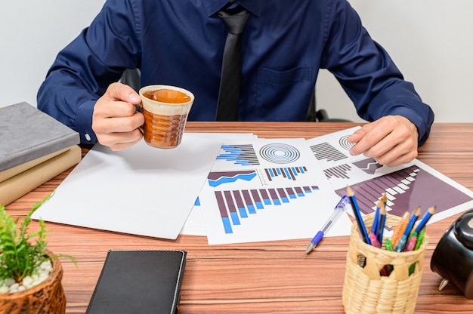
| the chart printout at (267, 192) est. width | 0.208 metres |
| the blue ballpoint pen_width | 0.009 metres |
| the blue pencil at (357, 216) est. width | 0.007 metres |
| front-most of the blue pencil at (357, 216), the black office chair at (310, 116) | the blue pencil |
